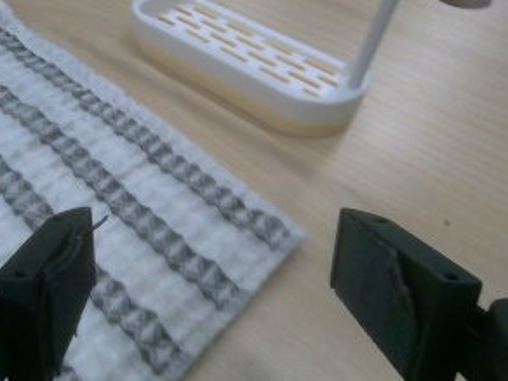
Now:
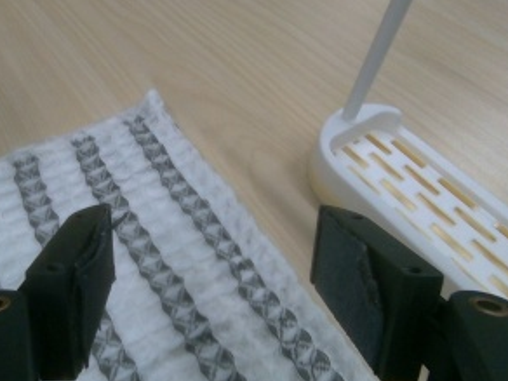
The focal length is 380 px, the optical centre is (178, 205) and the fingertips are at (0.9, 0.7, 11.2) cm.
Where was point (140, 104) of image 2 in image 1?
out of view
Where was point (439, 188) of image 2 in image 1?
[226, 29]
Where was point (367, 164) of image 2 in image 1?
[175, 23]
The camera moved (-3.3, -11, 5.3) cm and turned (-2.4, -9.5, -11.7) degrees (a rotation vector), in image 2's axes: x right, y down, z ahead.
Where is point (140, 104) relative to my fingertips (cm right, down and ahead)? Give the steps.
Match in image 1: out of view, so can't triangulate
Depth ≈ 24.1 cm
Right of the camera = (x - centre x) · depth / focal length = (140 - 178) · 24.1 / 380 = -2.4 cm
Down from the camera = (y - centre y) · depth / focal length = (104 - 205) · 24.1 / 380 = -6.4 cm
Offset = (right, down, depth) - fingertips = (-2.4, -6.4, 24.1) - (0.9, 0.7, 11.2) = (-3.3, -7.1, 12.9) cm
Would the fingertips close on that exact spot? no
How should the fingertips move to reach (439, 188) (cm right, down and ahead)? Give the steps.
Match in image 1: (226, 29)
Lens distortion: small
Without the rotation = (226, 29) rotated by (2.4, 9.5, 11.7) degrees = (333, 22)
Disparity in y = 22 - 188 = -166 px
Pixels from centre = 22 - 205 = -183 px
Depth = (focal length · move down - pixels from centre · move ahead) / disparity = (380 · (-11) - (-183) · 5.3) / (-166) = (-4180 - (-969.9)) / (-166) = -3210.1 / (-166) = 19.3 cm
Right of the camera ≈ 13.4 cm
Down from the camera ≈ -0.8 cm
Offset = (right, down, depth) - fingertips = (13.4, -0.8, 19.3) - (0.9, 0.7, 11.2) = (12.5, -1.5, 8.1) cm
Would the fingertips close on that exact spot? no
